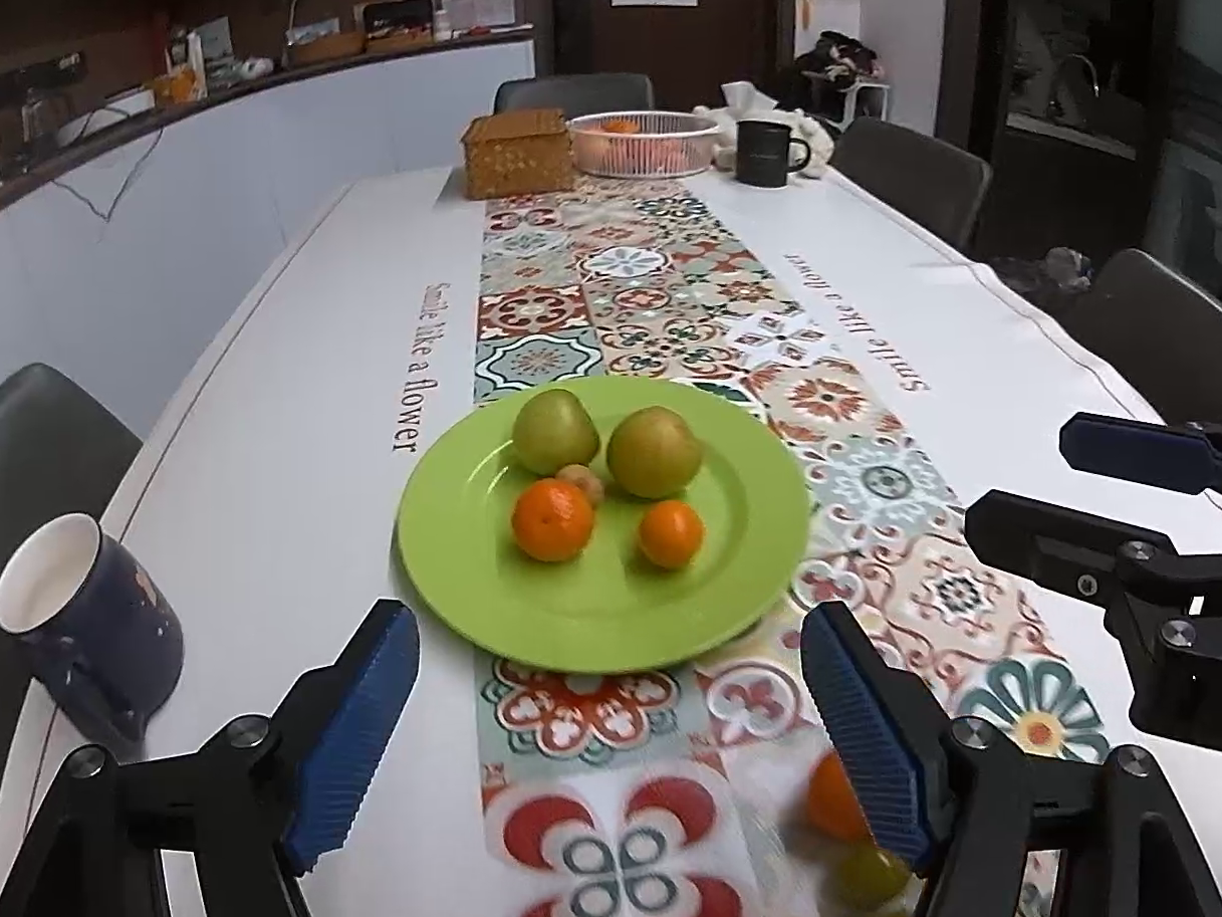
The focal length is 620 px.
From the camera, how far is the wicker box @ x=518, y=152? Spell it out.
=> Eighty centimetres.
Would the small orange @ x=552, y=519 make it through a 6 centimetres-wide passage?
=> Yes.
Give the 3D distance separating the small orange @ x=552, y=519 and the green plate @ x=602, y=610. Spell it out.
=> Five centimetres.
